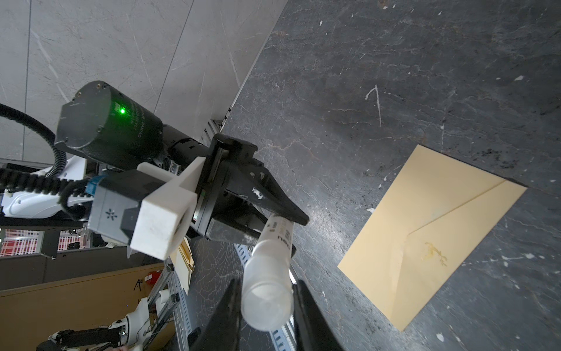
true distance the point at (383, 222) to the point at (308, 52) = 14 inches
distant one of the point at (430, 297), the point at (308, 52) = The point at (308, 52)
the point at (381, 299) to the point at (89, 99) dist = 16 inches
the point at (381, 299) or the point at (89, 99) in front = The point at (89, 99)
